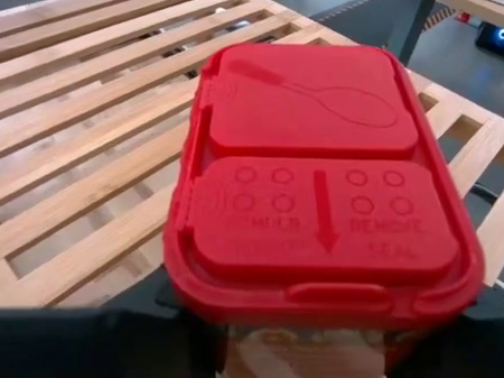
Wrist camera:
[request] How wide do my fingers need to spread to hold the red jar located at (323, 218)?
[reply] 4.9 cm
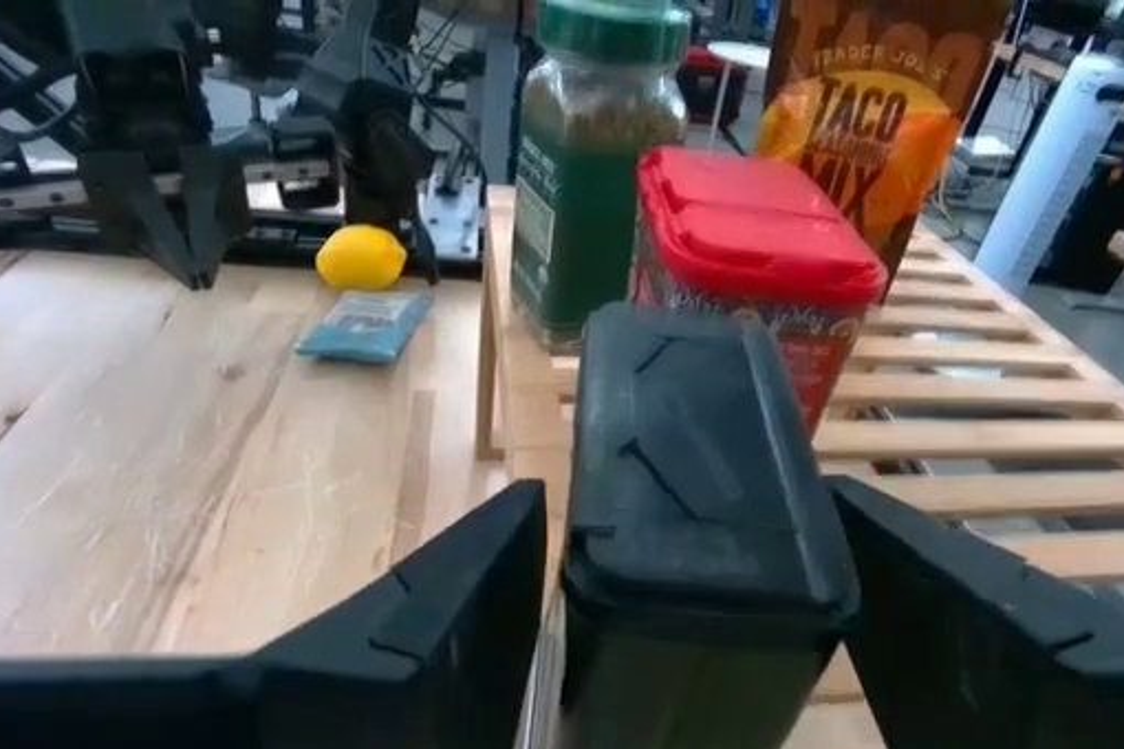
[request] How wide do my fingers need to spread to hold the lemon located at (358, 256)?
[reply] 6.9 cm
